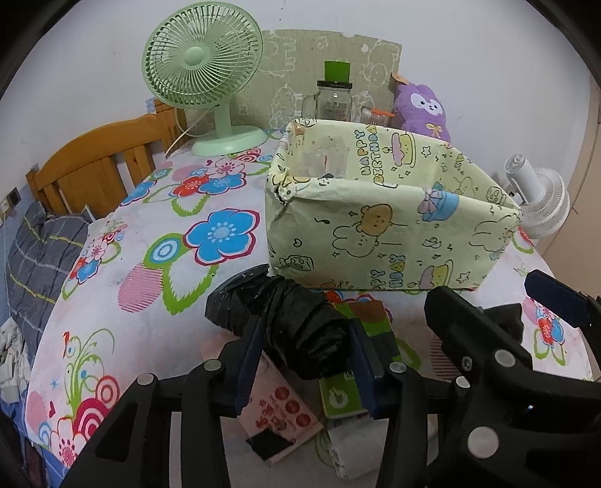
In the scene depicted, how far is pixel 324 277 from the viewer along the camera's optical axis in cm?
16.9

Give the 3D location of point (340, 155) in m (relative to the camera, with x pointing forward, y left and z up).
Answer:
(0.239, -0.043, 0.120)

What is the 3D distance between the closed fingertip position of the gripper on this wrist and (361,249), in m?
0.060

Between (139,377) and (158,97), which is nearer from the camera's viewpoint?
(139,377)

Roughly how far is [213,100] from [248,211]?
0.828ft

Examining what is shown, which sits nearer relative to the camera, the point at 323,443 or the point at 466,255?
the point at 323,443

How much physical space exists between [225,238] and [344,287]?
0.133 meters

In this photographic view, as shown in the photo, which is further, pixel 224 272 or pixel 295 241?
pixel 224 272

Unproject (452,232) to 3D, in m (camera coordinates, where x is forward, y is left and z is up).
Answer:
(0.132, -0.101, 0.020)

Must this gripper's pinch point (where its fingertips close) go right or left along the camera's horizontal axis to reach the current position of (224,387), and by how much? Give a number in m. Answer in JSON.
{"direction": "left", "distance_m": 0.027}

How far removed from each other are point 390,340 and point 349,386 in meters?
0.041

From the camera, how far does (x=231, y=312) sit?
14.0 cm

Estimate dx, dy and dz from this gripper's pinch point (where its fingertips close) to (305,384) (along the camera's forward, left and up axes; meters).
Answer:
(0.006, -0.002, -0.045)

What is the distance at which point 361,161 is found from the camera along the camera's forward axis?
0.796 feet

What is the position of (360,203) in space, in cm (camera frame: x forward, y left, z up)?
(11.7, -3.0, 3.1)

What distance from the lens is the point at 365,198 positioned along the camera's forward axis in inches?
4.53

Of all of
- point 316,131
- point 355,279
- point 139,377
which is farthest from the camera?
point 316,131

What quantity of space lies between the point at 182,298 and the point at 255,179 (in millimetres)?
213

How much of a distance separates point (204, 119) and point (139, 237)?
1.456 feet

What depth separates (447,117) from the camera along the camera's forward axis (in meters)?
0.481

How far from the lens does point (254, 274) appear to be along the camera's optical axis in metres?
0.157

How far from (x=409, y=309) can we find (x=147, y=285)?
240 millimetres

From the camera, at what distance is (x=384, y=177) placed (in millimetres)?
254

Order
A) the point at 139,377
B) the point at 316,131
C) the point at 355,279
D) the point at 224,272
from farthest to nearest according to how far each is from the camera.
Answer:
the point at 316,131
the point at 224,272
the point at 355,279
the point at 139,377

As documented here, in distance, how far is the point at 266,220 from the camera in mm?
139

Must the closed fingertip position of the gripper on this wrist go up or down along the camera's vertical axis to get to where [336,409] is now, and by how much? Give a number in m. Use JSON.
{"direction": "down", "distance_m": 0.045}

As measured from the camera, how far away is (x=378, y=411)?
0.063 meters
